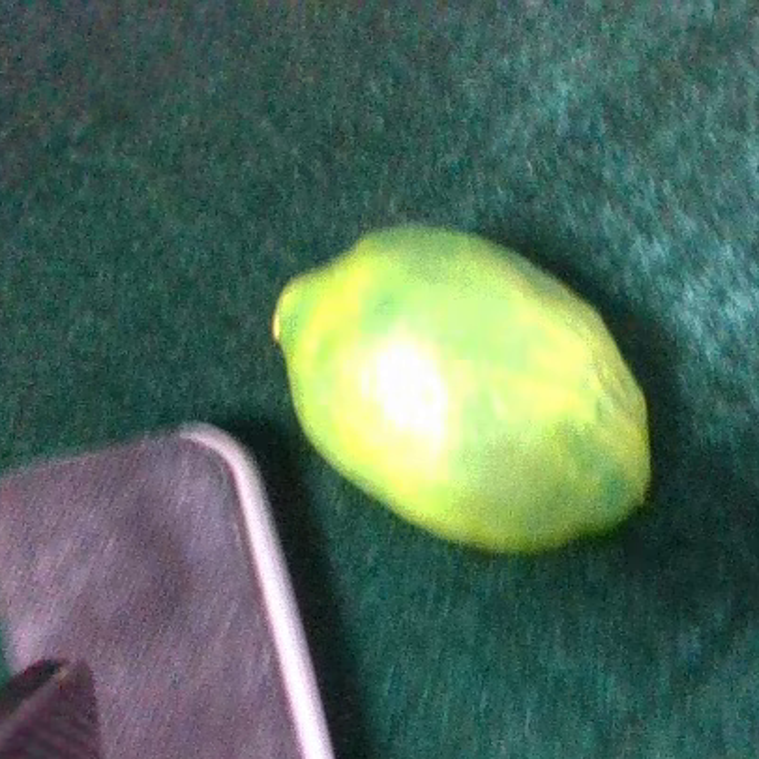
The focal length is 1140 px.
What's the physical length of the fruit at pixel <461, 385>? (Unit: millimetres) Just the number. 88
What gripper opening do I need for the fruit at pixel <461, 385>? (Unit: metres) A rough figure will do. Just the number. 0.06
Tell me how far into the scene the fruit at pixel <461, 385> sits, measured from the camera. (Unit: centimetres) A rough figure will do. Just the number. 22
